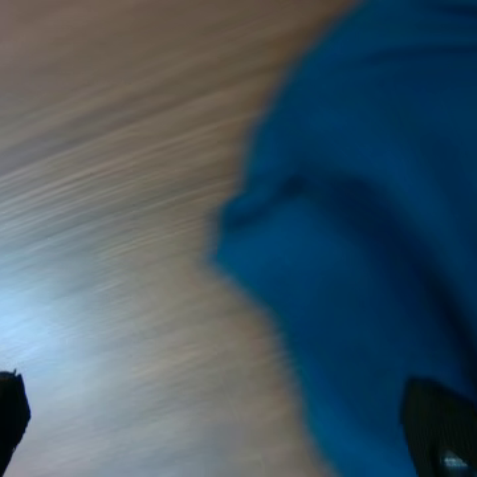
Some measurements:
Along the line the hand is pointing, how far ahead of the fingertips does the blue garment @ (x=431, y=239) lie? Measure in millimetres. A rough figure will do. Approximately 86 mm
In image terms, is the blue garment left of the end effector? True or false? False
